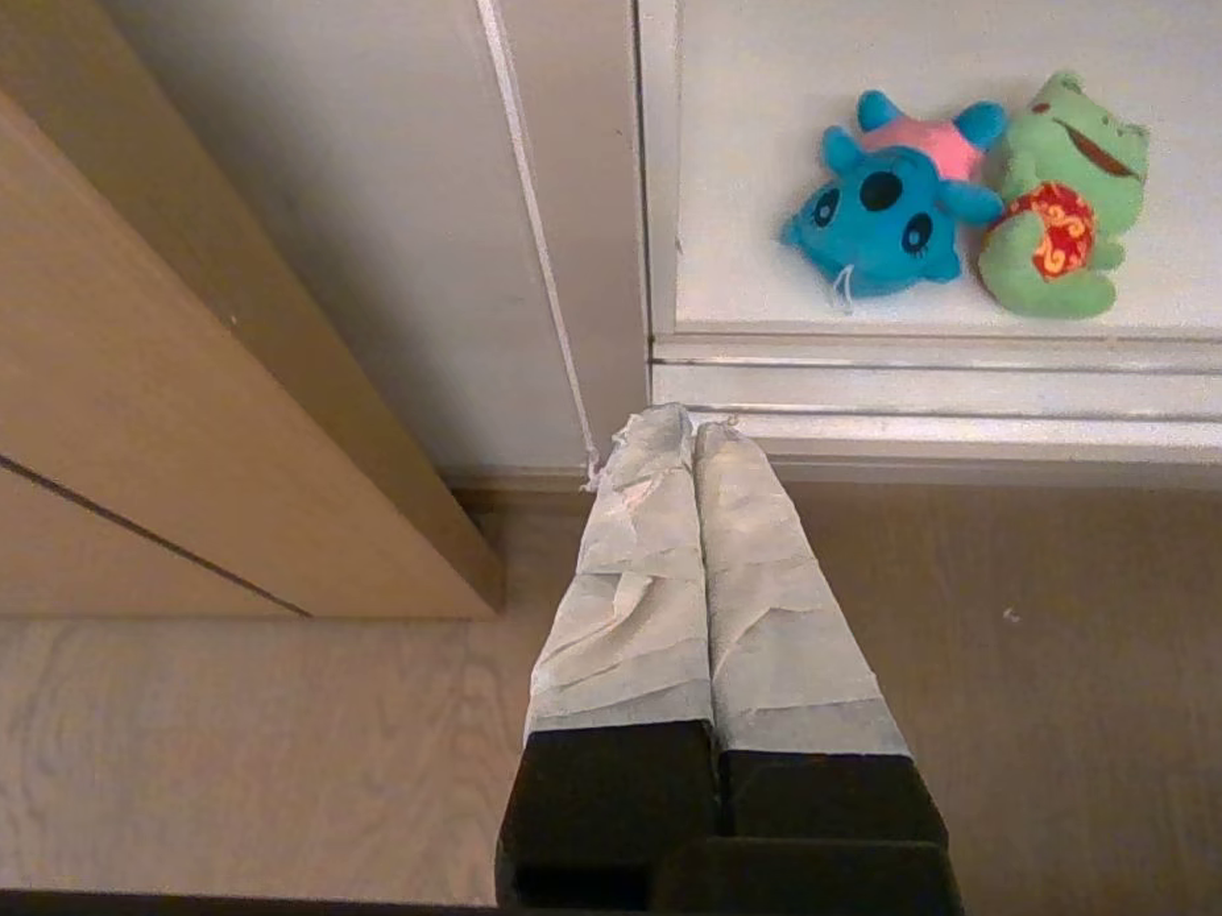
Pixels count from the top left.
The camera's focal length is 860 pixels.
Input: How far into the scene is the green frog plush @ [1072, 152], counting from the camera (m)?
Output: That's 0.671 metres.
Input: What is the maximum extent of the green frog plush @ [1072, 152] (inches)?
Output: Approximately 7.7 inches.
